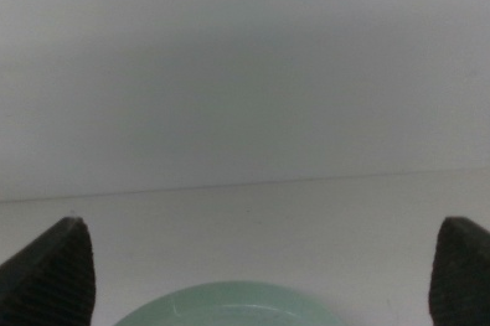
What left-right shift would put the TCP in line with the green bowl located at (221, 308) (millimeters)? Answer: 14 millimeters left
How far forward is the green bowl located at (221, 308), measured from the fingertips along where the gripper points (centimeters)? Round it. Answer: 26 centimeters
